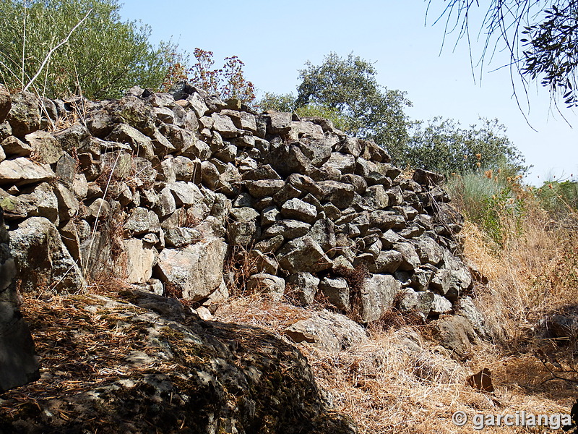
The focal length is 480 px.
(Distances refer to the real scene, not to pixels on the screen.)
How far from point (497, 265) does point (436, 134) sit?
778 centimetres

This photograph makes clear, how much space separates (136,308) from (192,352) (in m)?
0.54

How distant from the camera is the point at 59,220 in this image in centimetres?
325

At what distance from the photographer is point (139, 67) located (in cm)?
1105

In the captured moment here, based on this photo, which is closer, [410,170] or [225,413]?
[225,413]

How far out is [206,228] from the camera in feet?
15.9

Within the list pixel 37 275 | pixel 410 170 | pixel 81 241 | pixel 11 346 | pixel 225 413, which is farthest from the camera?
pixel 410 170

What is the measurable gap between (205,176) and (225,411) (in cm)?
334

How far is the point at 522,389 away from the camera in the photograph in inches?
186

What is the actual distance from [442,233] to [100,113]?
4.93 m

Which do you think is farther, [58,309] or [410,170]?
[410,170]

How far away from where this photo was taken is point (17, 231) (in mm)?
2812

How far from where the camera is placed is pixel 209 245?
14.9ft

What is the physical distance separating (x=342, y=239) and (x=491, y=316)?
245 cm

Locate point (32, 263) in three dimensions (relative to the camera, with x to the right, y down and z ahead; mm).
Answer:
(-1534, 278, 2869)

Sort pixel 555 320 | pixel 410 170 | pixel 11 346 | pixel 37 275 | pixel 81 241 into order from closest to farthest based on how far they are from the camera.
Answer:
pixel 11 346, pixel 37 275, pixel 81 241, pixel 555 320, pixel 410 170

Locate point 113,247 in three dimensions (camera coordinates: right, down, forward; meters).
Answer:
(-1.34, 0.23, 3.68)

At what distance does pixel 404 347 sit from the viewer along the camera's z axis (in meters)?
4.73

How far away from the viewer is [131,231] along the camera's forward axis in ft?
12.9

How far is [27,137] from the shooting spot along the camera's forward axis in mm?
3252

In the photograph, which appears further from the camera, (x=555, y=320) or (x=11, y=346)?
(x=555, y=320)

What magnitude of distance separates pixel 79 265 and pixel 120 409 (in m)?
1.75

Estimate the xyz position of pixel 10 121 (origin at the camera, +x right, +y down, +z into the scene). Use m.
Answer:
(-1.81, -0.62, 3.12)
